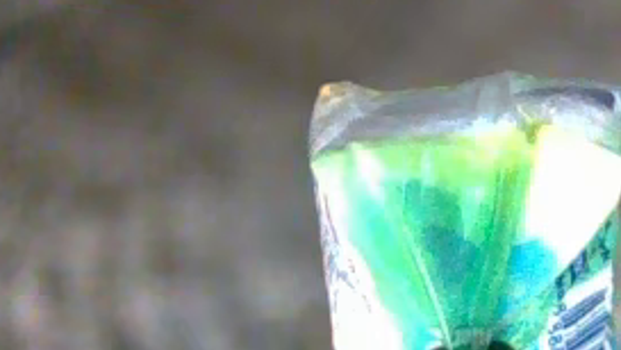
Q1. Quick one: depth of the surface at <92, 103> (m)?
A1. 0.234 m.

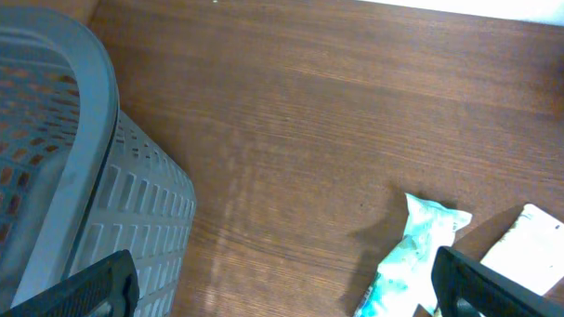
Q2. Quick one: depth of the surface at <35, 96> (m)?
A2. 0.300 m.

